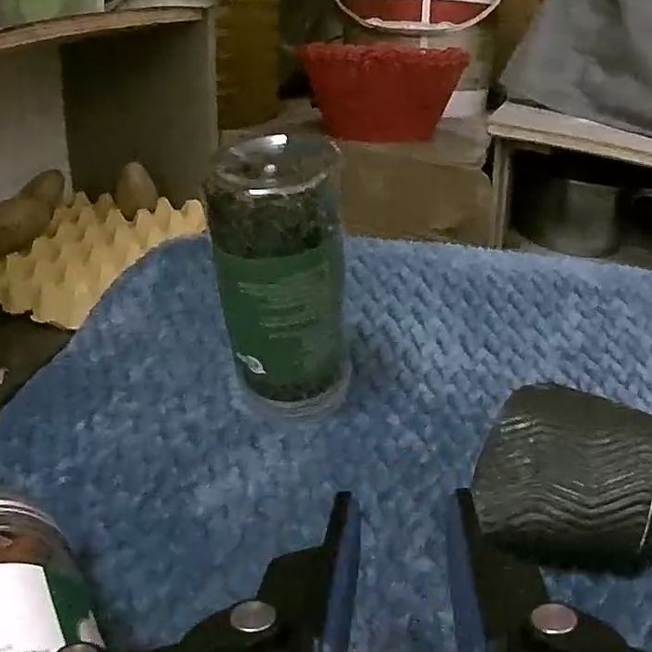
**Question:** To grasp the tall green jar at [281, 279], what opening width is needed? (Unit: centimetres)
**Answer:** about 5.3 cm

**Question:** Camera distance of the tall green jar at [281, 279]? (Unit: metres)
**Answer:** about 0.217 m

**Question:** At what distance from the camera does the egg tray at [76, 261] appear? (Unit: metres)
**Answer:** about 0.558 m

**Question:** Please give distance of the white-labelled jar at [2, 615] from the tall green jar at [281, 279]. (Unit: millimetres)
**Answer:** about 155 mm

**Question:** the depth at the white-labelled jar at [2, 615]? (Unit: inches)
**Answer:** about 4.7 in

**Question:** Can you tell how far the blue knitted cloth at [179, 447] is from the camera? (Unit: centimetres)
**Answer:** about 25.0 cm

